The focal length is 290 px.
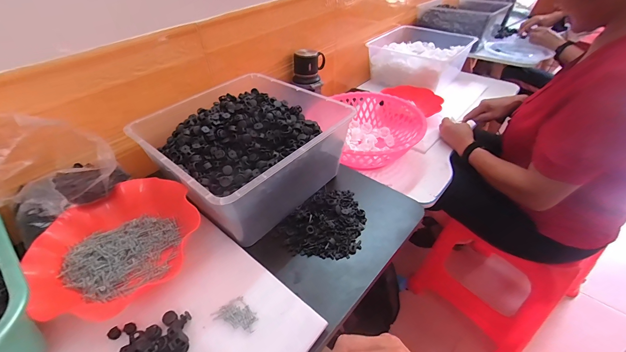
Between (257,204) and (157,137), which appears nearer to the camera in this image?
(257,204)

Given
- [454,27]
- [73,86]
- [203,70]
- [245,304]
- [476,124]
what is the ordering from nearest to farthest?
[245,304], [73,86], [203,70], [476,124], [454,27]

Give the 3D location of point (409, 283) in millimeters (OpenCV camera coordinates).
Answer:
(393, 439, 1184)

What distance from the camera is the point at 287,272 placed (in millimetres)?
438

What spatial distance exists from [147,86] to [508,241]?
904mm

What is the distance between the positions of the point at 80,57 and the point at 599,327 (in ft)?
6.25

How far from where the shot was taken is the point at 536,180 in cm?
57.6

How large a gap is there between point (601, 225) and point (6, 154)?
3.633 ft

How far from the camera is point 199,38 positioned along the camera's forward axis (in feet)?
1.95

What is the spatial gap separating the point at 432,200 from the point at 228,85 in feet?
1.71

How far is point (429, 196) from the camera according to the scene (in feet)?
2.22

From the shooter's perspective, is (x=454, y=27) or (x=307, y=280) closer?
(x=307, y=280)

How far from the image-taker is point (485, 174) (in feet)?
2.24

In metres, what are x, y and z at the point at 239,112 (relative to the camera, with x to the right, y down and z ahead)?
(-0.137, -0.119, 0.543)

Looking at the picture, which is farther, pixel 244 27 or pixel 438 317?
pixel 438 317

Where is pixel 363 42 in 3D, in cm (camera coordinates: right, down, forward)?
(17.6, -46.8, 102.1)

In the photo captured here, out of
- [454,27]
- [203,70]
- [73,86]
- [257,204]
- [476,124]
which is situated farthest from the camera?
[454,27]

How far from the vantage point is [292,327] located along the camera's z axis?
366 millimetres

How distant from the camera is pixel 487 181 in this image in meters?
0.68

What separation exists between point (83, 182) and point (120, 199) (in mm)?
57

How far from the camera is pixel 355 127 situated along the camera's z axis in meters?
0.85

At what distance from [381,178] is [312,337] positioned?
0.46 m

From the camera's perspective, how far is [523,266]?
2.547 ft
